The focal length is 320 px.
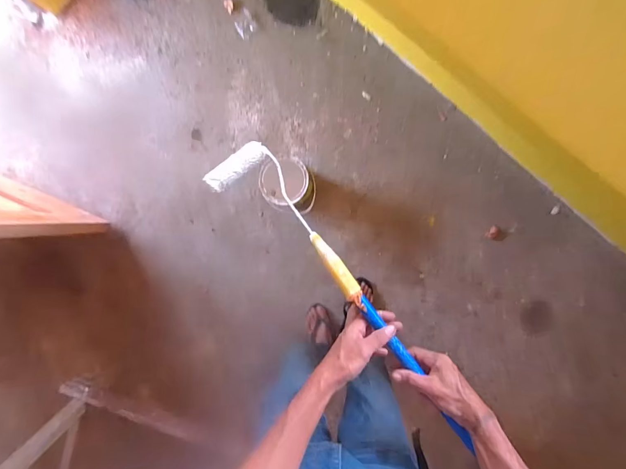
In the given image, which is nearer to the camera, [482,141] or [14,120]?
[482,141]

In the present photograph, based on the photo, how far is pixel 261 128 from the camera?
1.244 m

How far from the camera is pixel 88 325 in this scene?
1.309 metres

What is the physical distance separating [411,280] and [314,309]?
1.278 ft

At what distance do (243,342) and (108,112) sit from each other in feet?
3.612

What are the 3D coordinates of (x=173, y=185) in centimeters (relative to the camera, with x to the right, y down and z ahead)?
(-56.2, -19.8, 129.7)

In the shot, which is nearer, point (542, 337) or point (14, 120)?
point (542, 337)

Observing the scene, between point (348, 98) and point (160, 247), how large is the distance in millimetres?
948

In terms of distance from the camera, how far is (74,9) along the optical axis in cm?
124.9

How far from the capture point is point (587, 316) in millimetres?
1182

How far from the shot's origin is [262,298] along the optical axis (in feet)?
4.271

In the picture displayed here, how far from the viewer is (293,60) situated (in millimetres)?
1210

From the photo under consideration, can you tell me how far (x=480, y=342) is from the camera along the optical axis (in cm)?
122.0

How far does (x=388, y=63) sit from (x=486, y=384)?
1262 mm

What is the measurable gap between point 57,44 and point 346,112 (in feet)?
3.942

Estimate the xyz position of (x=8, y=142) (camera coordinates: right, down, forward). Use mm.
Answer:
(-1290, -390, 1359)

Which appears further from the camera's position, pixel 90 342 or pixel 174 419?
pixel 90 342

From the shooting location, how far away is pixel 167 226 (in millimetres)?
1309

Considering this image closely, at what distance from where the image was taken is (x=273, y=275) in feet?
4.239

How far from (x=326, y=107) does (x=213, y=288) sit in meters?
0.843

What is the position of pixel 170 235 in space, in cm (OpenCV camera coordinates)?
(-58.3, 0.3, 131.4)
